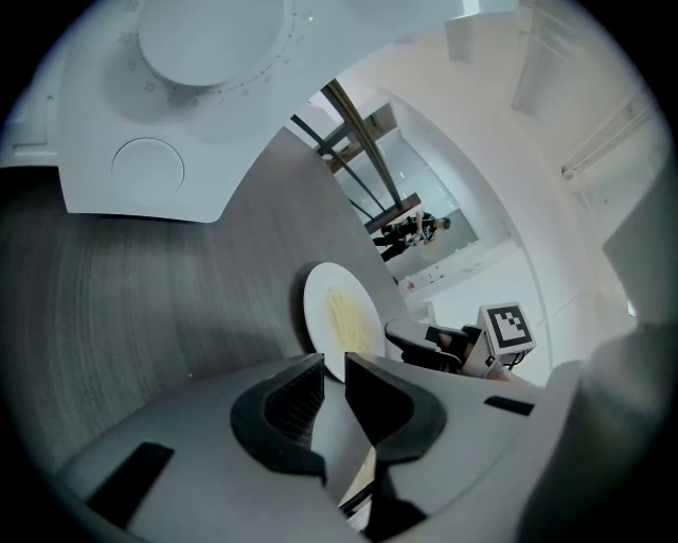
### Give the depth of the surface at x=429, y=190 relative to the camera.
Estimated at 343.1 cm.

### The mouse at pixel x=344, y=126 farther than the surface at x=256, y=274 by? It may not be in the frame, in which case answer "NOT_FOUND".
NOT_FOUND

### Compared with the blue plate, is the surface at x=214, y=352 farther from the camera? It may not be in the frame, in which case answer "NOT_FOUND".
NOT_FOUND

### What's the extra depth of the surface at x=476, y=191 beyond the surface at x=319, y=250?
About 189.7 cm.

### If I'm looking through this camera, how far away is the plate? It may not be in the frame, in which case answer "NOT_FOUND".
Somewhere near 17.5 cm.

